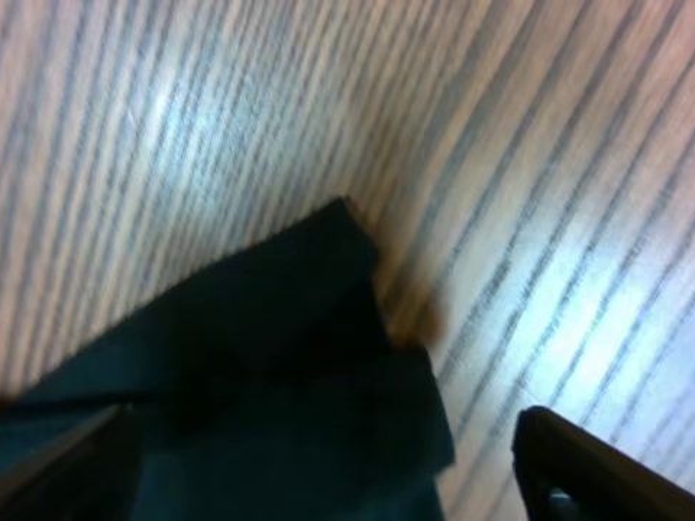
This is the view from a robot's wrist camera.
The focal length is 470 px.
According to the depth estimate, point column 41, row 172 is 113 mm from the camera.
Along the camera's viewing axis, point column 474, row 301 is 123 mm out.
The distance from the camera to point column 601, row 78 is 110 mm.
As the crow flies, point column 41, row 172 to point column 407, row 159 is 91 mm.
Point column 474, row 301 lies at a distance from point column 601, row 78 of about 60 mm.
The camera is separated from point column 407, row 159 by 113 mm.
